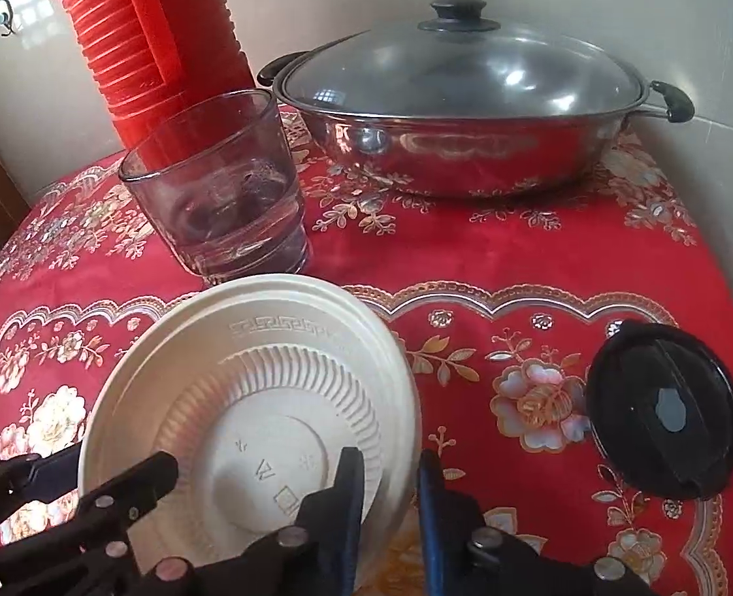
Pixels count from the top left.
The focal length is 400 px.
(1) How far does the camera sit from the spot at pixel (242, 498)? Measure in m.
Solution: 0.154 m
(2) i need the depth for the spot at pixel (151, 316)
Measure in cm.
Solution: 24.4 cm
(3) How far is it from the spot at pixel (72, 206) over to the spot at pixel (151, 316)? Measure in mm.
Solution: 337 mm
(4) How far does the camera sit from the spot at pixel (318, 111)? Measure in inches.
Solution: 8.1 in
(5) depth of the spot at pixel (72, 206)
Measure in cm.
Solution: 42.3 cm
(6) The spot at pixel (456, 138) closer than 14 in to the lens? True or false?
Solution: true
